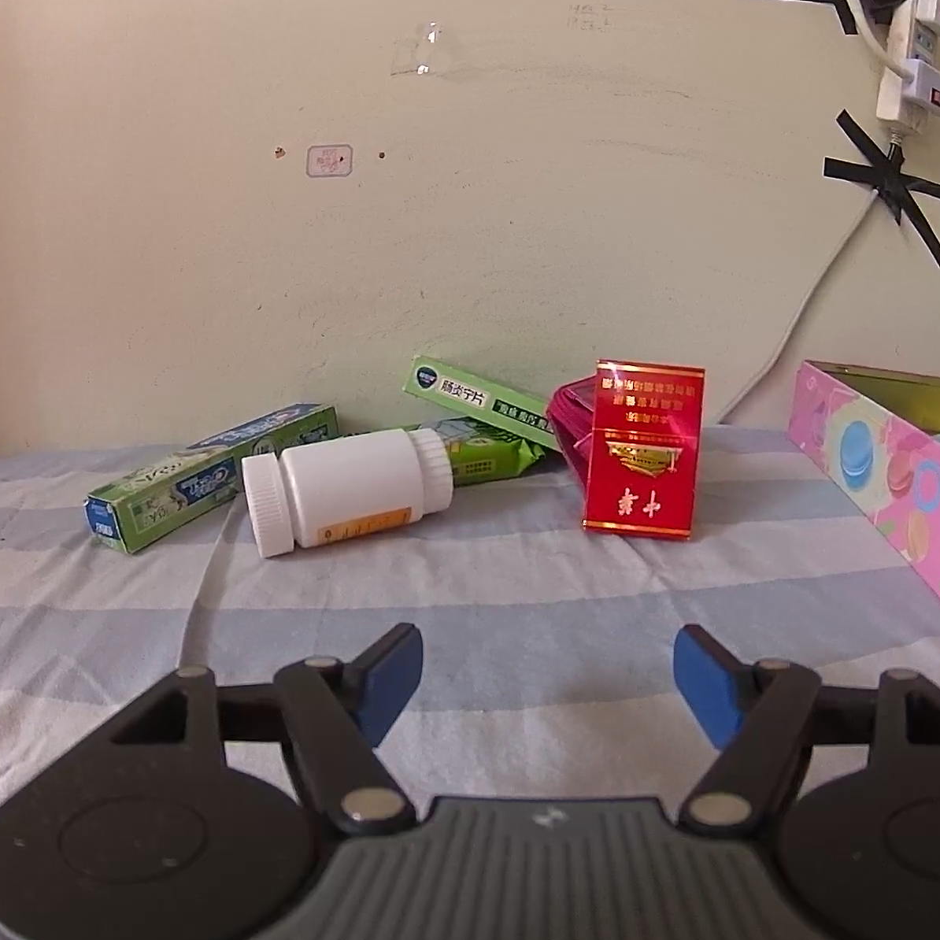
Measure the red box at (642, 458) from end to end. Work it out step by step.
Actual size ≈ 8.6 cm
Opposite edges: (636, 534), (651, 365)
Size in the image = √((651 − 636)² + (534 − 365)²) = 170 px
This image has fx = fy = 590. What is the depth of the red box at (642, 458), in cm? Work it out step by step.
Depth = focal length × actual size ÷ size in the image = 590 × 8.6 ÷ 170 = 29.8 cm
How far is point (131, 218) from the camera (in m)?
0.331
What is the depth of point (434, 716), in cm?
18.8
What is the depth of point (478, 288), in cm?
42.2
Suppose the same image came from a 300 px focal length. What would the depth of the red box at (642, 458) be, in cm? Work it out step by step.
Depth = focal length × actual size ÷ size in the image = 300 × 8.6 ÷ 170 = 15.2 cm
